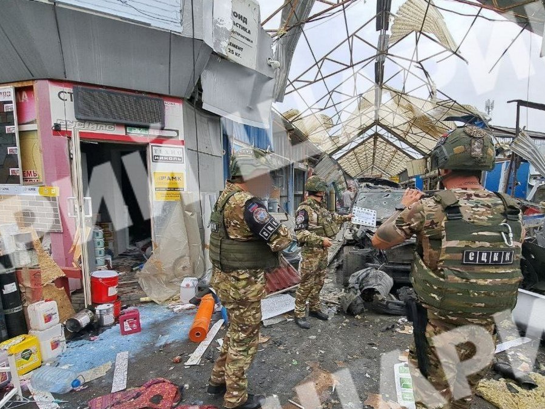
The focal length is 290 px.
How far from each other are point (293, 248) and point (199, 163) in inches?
116

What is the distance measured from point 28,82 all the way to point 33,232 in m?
2.37

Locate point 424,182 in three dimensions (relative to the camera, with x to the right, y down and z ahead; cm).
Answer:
(821, -121, 1483)

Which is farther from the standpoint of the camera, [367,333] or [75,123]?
[75,123]

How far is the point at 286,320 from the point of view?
4.01 m

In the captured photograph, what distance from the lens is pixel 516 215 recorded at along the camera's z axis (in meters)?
1.65

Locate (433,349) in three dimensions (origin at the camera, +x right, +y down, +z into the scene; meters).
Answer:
(1.03, 0.92, 1.76)

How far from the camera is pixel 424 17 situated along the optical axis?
728 centimetres

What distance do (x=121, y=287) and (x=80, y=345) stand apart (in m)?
1.94

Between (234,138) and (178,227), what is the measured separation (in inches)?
129

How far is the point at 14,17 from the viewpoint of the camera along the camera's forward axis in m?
3.97

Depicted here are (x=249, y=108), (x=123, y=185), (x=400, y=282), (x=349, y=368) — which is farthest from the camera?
(x=123, y=185)

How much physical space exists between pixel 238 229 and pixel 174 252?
3.18 meters

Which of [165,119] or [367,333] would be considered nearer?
[367,333]

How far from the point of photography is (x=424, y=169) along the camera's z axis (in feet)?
47.7

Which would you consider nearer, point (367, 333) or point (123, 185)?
point (367, 333)

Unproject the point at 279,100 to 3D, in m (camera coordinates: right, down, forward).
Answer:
(0.25, -3.22, 8.83)

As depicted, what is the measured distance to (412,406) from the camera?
237 centimetres

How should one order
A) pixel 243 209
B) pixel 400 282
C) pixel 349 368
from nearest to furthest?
pixel 243 209 → pixel 349 368 → pixel 400 282

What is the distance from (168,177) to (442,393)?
4870 millimetres

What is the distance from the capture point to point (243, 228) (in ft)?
7.66

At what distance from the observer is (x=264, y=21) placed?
654 centimetres

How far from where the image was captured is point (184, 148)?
211 inches
